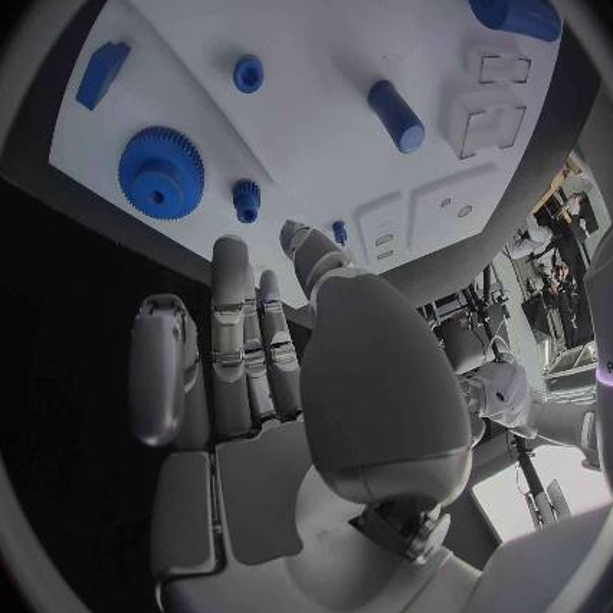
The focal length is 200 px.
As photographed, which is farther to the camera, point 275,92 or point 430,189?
point 430,189

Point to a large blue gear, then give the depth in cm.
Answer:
(161, 173), 8.5 cm

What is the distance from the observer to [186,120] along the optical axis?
3.15 inches

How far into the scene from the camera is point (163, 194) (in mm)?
96

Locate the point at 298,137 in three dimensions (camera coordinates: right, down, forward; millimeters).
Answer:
(-5, -80, 99)

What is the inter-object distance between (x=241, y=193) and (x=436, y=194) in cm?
18.8

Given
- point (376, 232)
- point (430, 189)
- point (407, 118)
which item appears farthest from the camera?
point (376, 232)

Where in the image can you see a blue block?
(101,75)

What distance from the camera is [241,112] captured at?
0.256 feet

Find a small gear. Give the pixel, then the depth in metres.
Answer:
(246, 199), 0.127 metres

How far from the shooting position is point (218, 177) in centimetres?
11.9

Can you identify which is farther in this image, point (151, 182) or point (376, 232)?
point (376, 232)

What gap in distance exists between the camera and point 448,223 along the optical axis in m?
0.214

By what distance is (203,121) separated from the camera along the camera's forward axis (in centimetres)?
8.5

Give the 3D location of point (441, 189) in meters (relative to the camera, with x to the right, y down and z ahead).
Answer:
(0.137, -0.097, 0.156)

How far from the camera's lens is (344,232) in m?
0.189

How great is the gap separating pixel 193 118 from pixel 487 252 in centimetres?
57.9

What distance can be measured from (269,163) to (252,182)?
1.09 inches

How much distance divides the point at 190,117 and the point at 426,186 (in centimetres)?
20.5

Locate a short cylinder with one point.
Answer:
(396, 114)

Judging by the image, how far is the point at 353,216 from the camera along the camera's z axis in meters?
0.187
